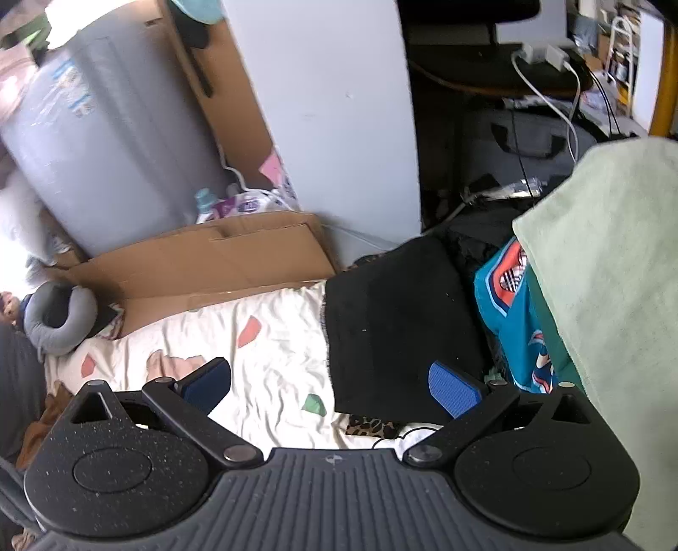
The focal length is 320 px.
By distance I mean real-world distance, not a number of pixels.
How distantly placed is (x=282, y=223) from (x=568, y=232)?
519 millimetres

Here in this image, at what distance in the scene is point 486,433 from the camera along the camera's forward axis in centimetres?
6.6

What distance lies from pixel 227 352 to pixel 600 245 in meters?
0.722

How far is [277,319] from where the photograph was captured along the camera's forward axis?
28.08 inches

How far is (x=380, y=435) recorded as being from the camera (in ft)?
1.645

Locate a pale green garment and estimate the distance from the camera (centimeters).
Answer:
[606,288], 21.9 centimeters

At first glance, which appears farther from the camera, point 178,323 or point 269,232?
point 178,323

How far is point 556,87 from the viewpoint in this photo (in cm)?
44.3

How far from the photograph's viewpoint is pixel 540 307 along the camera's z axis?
33.1 cm

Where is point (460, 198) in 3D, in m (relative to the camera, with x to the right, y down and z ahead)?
(0.310, -0.227, 0.726)

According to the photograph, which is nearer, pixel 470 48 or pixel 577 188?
pixel 577 188

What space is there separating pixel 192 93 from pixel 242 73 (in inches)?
8.69

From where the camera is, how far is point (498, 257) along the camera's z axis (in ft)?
1.485

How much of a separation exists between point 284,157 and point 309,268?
0.281 m

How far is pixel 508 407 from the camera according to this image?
0.241ft

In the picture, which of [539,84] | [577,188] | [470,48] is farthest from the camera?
[470,48]

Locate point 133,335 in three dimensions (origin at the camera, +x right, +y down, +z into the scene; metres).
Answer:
(-0.606, 0.139, 0.798)

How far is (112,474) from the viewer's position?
0.136 feet

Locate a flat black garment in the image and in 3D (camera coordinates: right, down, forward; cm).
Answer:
[398, 321], at (10.7, 5.7, 53.8)

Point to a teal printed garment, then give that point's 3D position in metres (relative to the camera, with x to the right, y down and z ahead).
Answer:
(513, 321), at (0.271, 0.050, 0.428)
